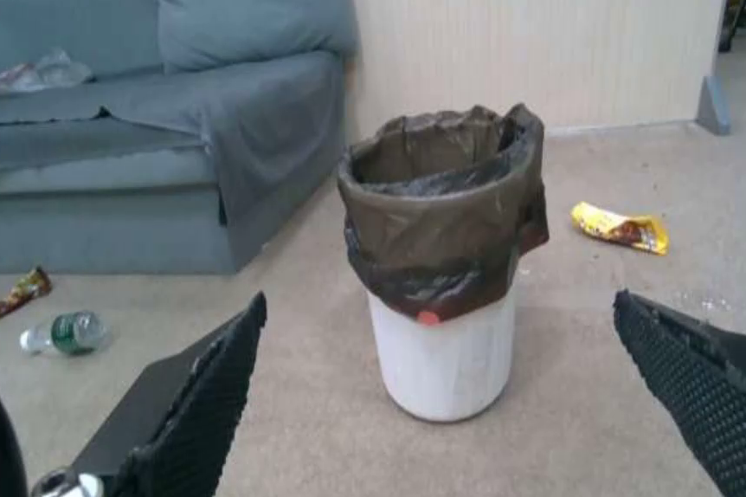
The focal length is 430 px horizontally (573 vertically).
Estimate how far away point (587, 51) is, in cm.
142.4
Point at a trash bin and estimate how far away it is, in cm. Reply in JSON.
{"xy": [441, 192], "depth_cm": 44.8}
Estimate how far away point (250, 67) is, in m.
1.293
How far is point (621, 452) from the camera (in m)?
0.504
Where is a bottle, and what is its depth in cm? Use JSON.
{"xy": [74, 332], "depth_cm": 80.6}
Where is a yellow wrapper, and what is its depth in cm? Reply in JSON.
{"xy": [643, 233], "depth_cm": 86.9}
